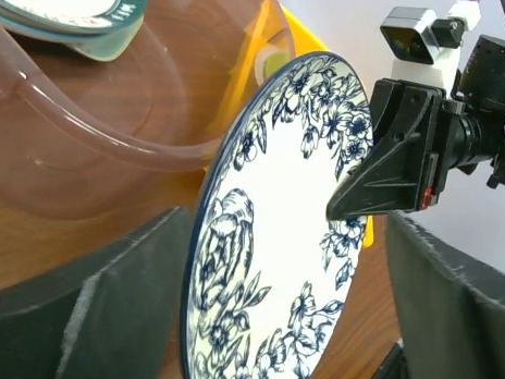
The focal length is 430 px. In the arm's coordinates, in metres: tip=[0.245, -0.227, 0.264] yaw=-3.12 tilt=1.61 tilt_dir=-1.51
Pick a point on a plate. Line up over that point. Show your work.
Plate: pixel (272, 267)
Spot straight below the gripper: (194, 281)
Offset right in the image ≈ 0.062 m
Offset up in the image ≈ 0.042 m
Image right, in the arm's axes = (cos(yaw), sin(yaw)) = (cos(-3.12), sin(-3.12)) = (-1.000, -0.022)
Image up, in the arm's axes = (-sin(yaw), cos(yaw)) = (0.022, -1.000)
Move = offset right * image right + offset up * image up = 0.062 * (-1.000, -0.022) + 0.042 * (0.022, -1.000) = (-0.061, -0.043) m
Goal = tip + move = (0.245, -0.227) + (-0.061, -0.043) = (0.184, -0.270) m
Distance to move = sqrt((-0.061)^2 + (-0.043)^2) = 0.075 m
Lined up before the move (within 0.02 m)? 0.075 >= 0.02, so no
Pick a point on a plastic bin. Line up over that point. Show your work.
Plastic bin: pixel (64, 131)
Spot straight below the gripper: (194, 281)
Offset right in the image ≈ -0.069 m
Offset up in the image ≈ 0.076 m
Image right, in the arm's axes = (cos(yaw), sin(yaw)) = (cos(-3.12), sin(-3.12)) = (-1.000, -0.022)
Image up, in the arm's axes = (-sin(yaw), cos(yaw)) = (0.022, -1.000)
Move = offset right * image right + offset up * image up = -0.069 * (-1.000, -0.022) + 0.076 * (0.022, -1.000) = (0.071, -0.074) m
Goal = tip + move = (0.245, -0.227) + (0.071, -0.074) = (0.316, -0.301) m
Distance to move = sqrt(0.071^2 + (-0.074)^2) = 0.103 m
Lined up before the move (within 0.02 m)? 0.103 >= 0.02, so no
